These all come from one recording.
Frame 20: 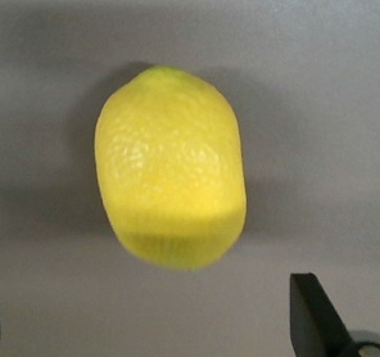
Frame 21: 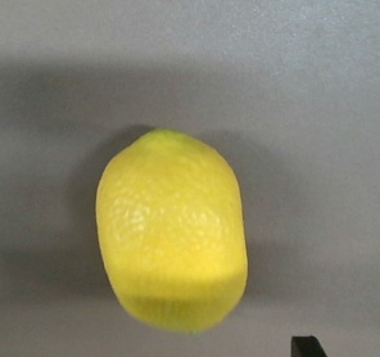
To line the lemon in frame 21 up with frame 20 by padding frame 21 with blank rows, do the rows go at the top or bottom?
bottom
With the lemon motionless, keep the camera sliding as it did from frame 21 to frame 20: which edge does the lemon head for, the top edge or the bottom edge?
the top edge
